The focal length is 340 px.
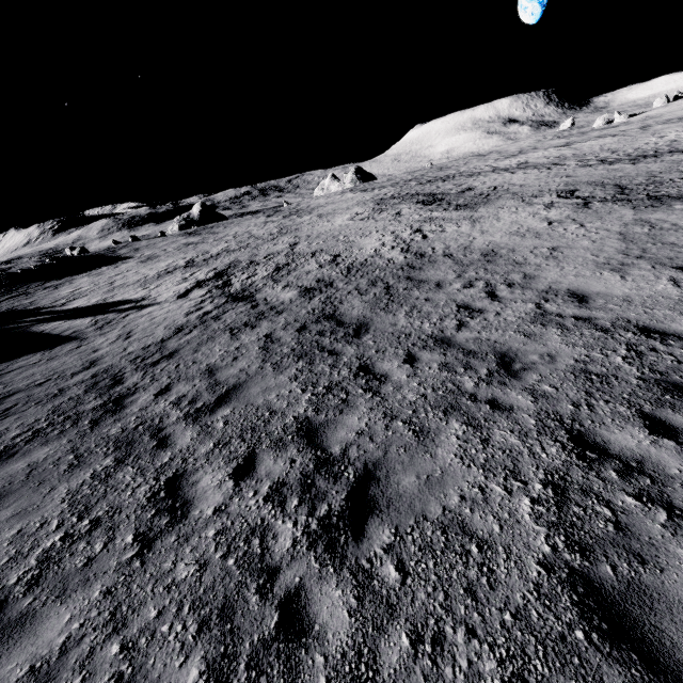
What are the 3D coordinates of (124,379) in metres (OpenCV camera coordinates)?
(-5.85, 1.02, 9.20)

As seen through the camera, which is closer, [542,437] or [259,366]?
[542,437]

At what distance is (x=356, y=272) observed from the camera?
15.7 meters

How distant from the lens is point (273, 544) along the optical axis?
12.8 feet

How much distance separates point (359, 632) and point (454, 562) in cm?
110

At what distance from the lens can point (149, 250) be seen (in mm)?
49438

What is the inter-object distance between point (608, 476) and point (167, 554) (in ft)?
17.2

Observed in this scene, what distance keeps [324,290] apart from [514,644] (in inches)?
488

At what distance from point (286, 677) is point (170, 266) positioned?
33.2 meters

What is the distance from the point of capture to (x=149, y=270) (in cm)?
3106

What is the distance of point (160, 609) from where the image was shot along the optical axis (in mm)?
3383

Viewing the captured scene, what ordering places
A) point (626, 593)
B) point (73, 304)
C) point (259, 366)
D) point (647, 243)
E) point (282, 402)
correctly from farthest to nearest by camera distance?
point (73, 304) → point (647, 243) → point (259, 366) → point (282, 402) → point (626, 593)

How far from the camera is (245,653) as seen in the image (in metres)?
2.94

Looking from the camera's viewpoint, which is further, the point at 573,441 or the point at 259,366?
the point at 259,366

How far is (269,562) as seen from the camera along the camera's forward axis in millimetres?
3691

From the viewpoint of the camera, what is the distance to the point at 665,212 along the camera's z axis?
13.9 m

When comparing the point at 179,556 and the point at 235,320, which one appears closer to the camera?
the point at 179,556

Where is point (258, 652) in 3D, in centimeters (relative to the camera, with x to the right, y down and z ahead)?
(-71, 267, 293)

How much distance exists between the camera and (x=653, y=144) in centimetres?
3400

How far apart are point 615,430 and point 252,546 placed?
4.96m

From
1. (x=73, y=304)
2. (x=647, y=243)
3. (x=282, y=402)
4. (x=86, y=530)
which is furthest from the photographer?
(x=73, y=304)

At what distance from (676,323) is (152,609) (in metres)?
9.87

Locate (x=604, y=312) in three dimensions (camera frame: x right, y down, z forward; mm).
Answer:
(6138, -685, 7969)
